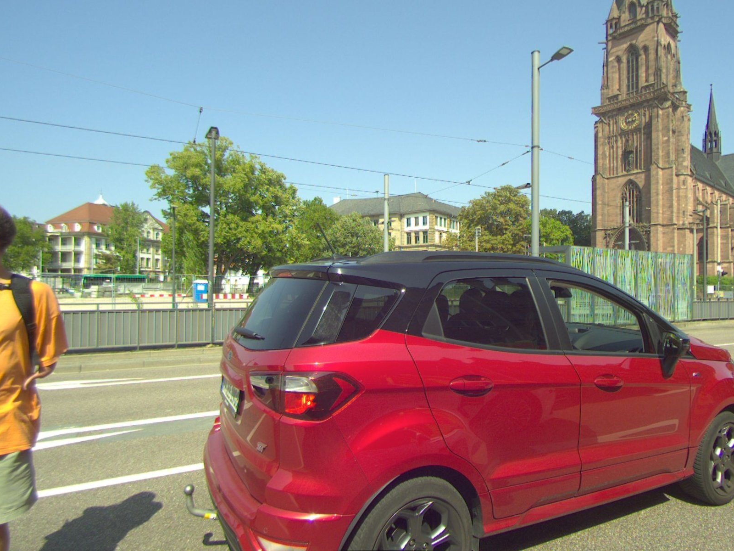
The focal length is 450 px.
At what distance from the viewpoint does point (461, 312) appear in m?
3.46

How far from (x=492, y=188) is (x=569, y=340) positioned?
261ft

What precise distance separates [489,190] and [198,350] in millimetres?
74066

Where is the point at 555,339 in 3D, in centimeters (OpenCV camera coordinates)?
(148, 48, 347)

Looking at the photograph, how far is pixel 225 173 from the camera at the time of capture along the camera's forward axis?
194ft

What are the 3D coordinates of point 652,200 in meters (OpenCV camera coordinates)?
(46.58, -11.67, 71.44)

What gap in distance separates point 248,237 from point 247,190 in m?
6.82

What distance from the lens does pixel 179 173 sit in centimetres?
6459

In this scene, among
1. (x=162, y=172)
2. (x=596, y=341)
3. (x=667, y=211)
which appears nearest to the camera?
(x=596, y=341)

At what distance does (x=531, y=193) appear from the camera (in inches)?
569

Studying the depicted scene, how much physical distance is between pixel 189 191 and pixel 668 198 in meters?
73.0

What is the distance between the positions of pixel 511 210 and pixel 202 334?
7360 cm

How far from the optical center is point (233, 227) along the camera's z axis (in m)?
58.0

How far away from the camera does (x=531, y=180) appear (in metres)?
14.5

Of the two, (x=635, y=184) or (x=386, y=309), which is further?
(x=635, y=184)

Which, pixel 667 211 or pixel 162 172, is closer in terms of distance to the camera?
pixel 162 172

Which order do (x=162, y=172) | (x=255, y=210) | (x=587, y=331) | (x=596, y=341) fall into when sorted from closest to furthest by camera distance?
(x=596, y=341) → (x=587, y=331) → (x=162, y=172) → (x=255, y=210)

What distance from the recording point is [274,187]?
63598 millimetres

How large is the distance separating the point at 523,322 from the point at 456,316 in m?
0.76

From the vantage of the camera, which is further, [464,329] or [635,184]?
[635,184]

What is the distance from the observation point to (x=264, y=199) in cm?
6942

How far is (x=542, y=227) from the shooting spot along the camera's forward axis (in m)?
72.6

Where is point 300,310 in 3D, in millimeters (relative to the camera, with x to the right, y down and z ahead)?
(-283, 144, 1955)
